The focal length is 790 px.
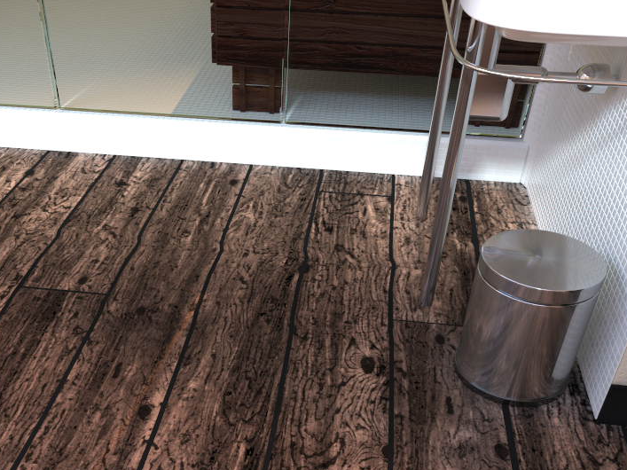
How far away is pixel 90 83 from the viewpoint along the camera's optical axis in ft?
7.56

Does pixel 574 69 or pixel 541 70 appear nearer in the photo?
pixel 541 70

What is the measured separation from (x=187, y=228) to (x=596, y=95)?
101 centimetres

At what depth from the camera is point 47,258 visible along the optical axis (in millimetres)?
1875

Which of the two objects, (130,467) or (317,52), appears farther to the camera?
(317,52)

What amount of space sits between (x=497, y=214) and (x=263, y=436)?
1050mm

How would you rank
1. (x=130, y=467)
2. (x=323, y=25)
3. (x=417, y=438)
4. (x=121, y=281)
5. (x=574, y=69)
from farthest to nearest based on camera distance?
(x=323, y=25)
(x=574, y=69)
(x=121, y=281)
(x=417, y=438)
(x=130, y=467)

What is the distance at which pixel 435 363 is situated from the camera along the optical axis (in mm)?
1613

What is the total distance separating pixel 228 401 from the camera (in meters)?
1.48

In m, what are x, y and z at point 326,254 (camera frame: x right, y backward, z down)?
(0.03, -1.95, 0.05)

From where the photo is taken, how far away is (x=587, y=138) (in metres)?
1.76

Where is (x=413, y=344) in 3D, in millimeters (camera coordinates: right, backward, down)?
(209, -1661, 230)

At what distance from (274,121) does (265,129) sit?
36 mm

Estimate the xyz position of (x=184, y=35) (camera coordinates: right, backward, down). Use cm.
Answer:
(-36, -220, -56)

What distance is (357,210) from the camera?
2.16 m

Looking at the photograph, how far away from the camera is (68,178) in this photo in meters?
2.25

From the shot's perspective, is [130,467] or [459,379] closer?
[130,467]

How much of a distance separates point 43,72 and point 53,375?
1.13 metres

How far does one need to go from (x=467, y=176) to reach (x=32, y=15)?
4.37 ft

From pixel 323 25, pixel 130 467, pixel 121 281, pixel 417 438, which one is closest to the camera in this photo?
pixel 130 467

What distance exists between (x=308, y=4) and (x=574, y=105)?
736 mm

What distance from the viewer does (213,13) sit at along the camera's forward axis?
7.10 ft

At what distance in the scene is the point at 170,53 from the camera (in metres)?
2.23
